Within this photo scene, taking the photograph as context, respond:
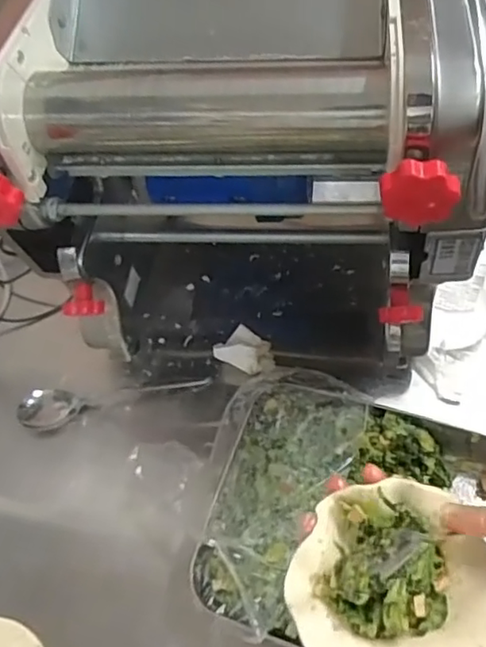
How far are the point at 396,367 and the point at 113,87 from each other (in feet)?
1.207

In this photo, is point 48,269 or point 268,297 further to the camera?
point 268,297

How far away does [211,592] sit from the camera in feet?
1.645

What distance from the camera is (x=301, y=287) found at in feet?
2.256

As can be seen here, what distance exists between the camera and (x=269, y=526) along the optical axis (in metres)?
0.509

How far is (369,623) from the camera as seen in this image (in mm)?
339

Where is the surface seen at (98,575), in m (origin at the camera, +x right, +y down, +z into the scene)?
(-0.120, 0.210, 0.562)

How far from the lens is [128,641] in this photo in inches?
21.03

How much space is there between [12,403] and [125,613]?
1.298 ft

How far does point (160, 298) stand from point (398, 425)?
307 mm

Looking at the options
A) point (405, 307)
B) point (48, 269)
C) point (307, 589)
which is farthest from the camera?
point (48, 269)

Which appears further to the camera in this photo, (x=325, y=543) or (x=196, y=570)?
(x=196, y=570)

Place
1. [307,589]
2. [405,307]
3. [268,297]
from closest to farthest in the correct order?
1. [307,589]
2. [405,307]
3. [268,297]

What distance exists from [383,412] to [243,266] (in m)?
0.246

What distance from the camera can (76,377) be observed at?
892mm

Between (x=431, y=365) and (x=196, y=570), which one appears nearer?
(x=196, y=570)

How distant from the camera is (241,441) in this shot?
551mm

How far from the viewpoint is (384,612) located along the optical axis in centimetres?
33.2

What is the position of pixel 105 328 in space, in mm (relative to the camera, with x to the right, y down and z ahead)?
(-137, 2, 628)

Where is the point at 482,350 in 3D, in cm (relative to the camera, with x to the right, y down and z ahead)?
(24.4, 2.7, 60.1)

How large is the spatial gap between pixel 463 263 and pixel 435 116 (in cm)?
13.9

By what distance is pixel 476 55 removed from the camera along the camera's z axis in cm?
32.5

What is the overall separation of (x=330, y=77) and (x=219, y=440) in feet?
1.168
